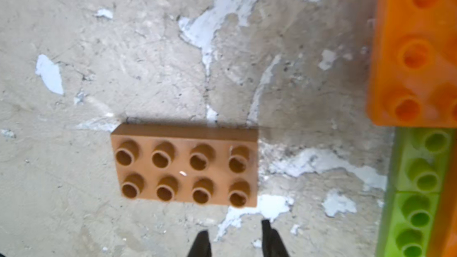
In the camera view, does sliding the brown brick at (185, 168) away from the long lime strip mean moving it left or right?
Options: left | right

left

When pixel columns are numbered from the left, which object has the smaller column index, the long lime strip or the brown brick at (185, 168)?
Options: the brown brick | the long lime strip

the brown brick

